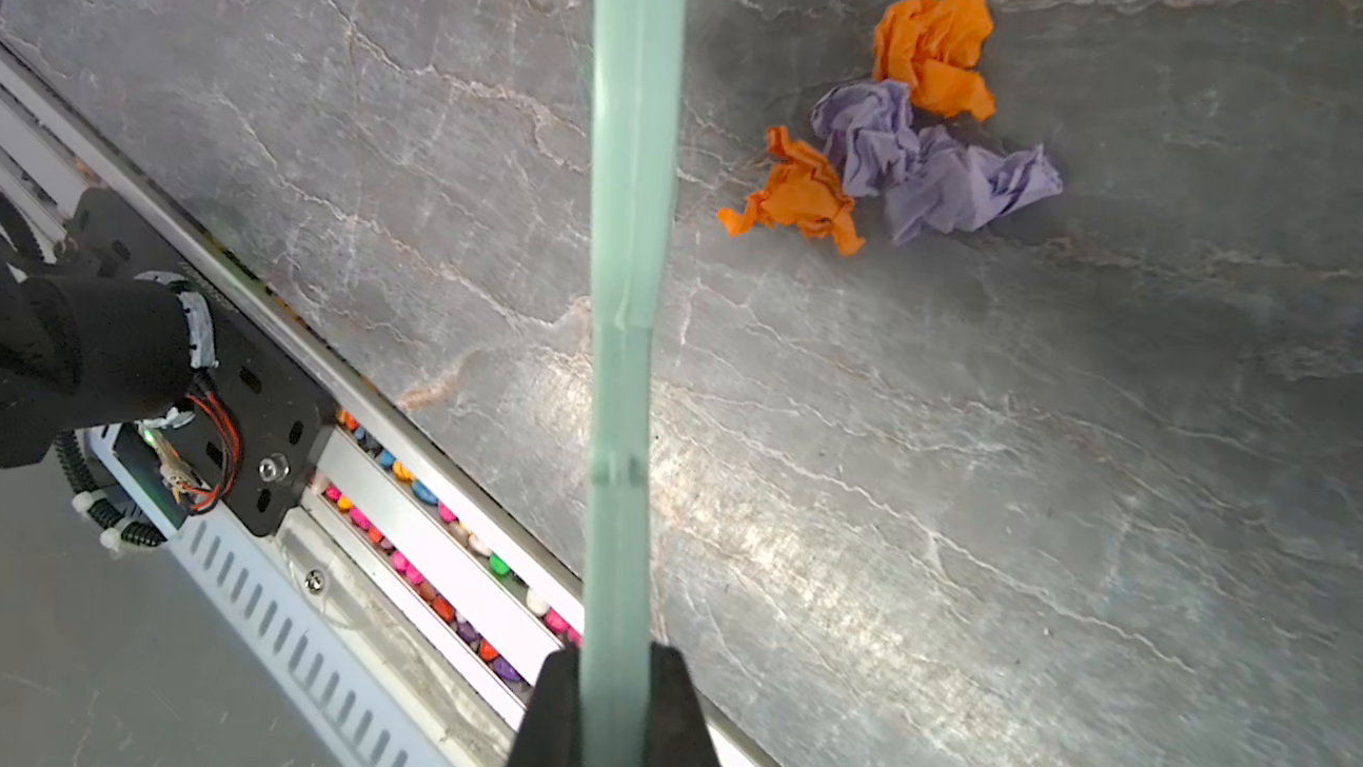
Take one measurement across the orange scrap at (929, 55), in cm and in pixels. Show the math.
Real size ≈ 3.0 cm
Opposite edges: (874, 57), (979, 55)
Size in the image = √((979 − 874)² + (57 − 55)²) = 105 px
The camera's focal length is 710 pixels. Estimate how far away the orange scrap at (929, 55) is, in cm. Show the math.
Depth = focal length × real size ÷ size in the image = 710 × 3.0 ÷ 105 = 20.3 cm
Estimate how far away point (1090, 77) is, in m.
0.208
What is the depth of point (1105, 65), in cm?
20.7
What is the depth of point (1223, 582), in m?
0.192
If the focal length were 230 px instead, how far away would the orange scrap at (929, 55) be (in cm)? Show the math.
Depth = focal length × real size ÷ size in the image = 230 × 3.0 ÷ 105 = 6.6 cm
